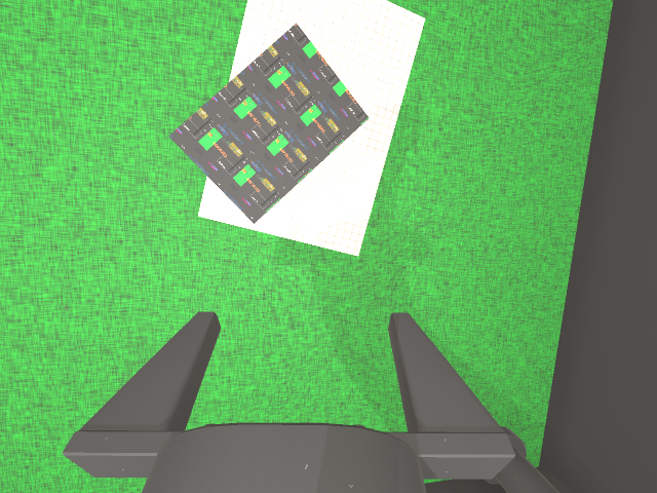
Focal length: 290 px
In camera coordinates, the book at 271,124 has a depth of 34.9 cm.
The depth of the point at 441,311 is 44.6 cm.
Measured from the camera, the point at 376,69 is 37.6 cm away.
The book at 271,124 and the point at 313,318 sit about 25.7 cm from each other.
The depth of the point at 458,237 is 43.4 cm.
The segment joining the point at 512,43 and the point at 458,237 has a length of 27.8 cm.
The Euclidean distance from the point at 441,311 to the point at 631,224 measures 29.7 cm.
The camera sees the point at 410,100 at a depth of 39.2 cm.
